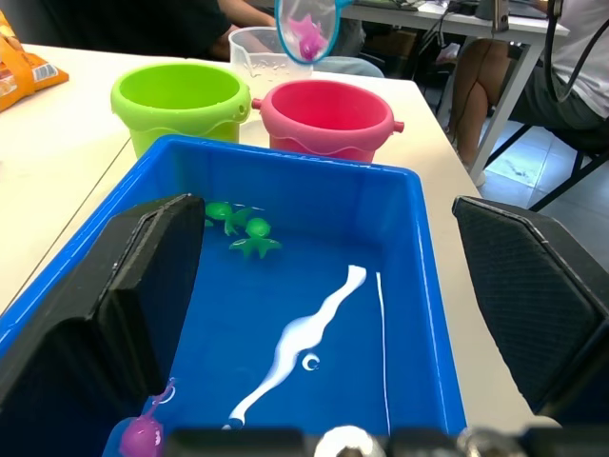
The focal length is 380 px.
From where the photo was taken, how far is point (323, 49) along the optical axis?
1.147 ft

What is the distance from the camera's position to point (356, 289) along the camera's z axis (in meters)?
0.259

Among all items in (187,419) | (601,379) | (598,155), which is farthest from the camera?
(598,155)

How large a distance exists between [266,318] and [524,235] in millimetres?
184

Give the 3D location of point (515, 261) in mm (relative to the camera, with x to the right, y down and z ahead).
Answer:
(42, 7, 73)

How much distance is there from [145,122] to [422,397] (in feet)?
0.848

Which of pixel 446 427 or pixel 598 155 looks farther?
pixel 598 155

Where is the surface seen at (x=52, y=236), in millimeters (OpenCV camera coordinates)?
(-201, 8, 299)

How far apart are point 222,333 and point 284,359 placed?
4.1 centimetres

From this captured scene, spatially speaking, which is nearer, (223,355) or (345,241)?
(223,355)

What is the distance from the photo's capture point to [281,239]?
0.288 meters

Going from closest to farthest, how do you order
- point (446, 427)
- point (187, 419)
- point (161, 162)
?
point (446, 427) → point (187, 419) → point (161, 162)

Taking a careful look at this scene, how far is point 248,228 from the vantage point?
0.283 metres

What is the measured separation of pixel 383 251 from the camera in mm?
280

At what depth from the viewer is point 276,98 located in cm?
32.9

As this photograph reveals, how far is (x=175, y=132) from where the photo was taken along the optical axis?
284mm

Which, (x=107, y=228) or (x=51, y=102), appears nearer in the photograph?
(x=107, y=228)

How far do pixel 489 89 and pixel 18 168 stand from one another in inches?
53.38

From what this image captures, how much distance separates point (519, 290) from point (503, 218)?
0.050ft

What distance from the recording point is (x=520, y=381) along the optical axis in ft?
0.238

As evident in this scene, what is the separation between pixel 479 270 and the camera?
88 mm

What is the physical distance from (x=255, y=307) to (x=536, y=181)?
186.2 centimetres

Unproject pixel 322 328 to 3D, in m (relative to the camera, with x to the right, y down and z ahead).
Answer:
(0.012, 0.063, 0.232)
